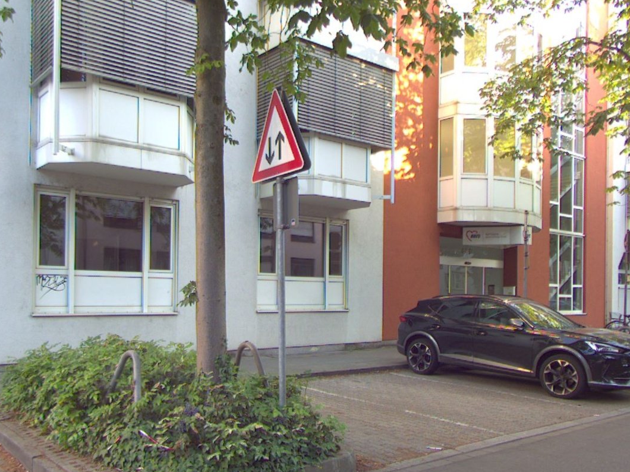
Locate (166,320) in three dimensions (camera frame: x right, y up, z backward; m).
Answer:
(-2.87, -1.56, -11.00)

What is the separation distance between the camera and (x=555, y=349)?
31.4ft

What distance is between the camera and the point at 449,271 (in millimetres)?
21872

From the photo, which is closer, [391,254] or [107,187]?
[107,187]

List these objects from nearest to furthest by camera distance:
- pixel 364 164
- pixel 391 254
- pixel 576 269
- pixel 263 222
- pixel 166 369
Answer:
pixel 166 369, pixel 364 164, pixel 391 254, pixel 263 222, pixel 576 269

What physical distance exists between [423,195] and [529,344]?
7667 mm

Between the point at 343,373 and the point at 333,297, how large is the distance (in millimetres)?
3768

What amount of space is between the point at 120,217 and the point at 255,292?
3.86 metres

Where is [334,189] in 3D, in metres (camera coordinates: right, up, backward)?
(0.39, 0.93, -12.58)

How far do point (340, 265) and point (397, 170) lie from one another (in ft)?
11.4

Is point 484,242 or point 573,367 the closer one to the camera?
point 573,367

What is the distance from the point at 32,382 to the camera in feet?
18.8

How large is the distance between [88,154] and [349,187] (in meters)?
5.80

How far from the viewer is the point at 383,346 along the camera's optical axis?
46.8 feet

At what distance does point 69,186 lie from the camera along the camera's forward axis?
32.3 ft

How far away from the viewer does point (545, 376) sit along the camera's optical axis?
9690 mm

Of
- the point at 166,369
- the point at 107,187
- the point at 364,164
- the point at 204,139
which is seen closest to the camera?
the point at 204,139

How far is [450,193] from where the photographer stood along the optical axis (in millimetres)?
16896

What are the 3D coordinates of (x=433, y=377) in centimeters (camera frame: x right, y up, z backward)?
(208, -241, -1045)

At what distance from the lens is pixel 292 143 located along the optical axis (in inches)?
192

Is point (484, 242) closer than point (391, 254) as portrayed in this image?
No

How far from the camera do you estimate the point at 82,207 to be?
13.9 meters

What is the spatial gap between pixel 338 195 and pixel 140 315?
4.96 meters
